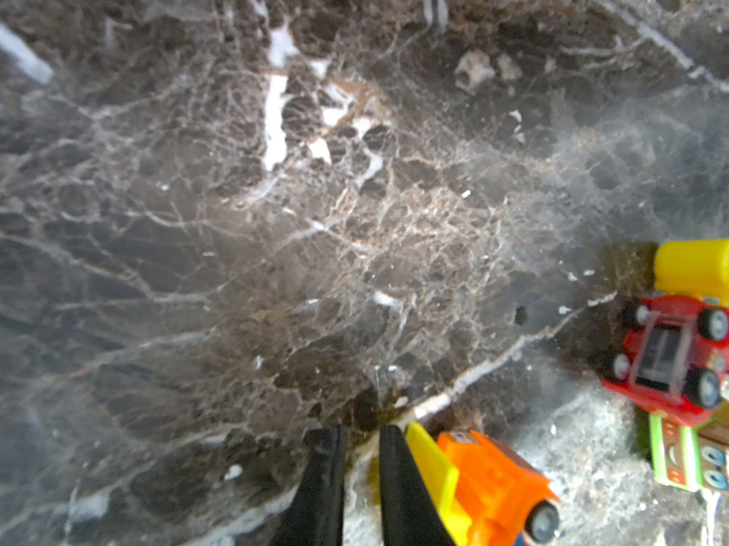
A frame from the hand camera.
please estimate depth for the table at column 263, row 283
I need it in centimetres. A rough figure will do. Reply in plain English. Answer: I'd estimate 9 cm.
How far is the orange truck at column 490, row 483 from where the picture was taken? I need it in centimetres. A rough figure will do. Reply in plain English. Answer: The depth is 9 cm.
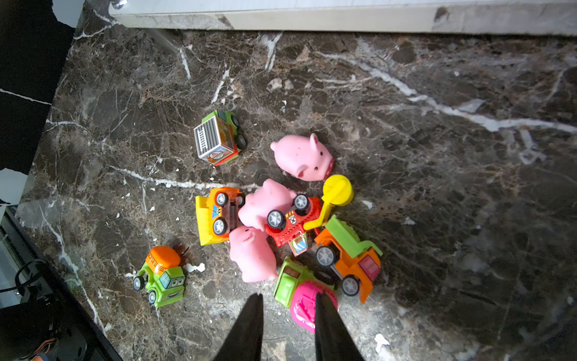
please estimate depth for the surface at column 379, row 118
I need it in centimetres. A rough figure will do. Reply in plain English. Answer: I'd estimate 16 cm.
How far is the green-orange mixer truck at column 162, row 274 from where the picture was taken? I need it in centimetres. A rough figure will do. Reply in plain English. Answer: The depth is 20 cm.
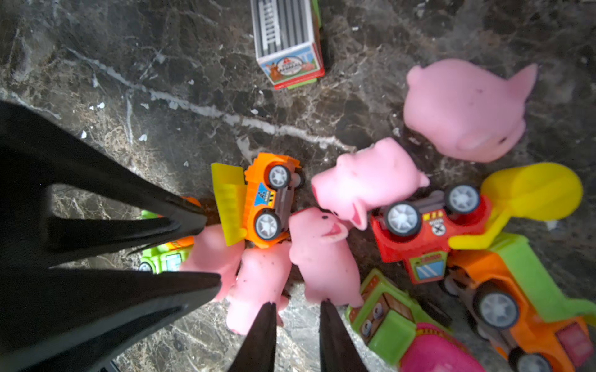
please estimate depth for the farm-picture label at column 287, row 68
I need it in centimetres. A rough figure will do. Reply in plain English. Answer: I'd estimate 10 cm.
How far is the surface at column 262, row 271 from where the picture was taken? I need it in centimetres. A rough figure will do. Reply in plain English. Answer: The depth is 10 cm.
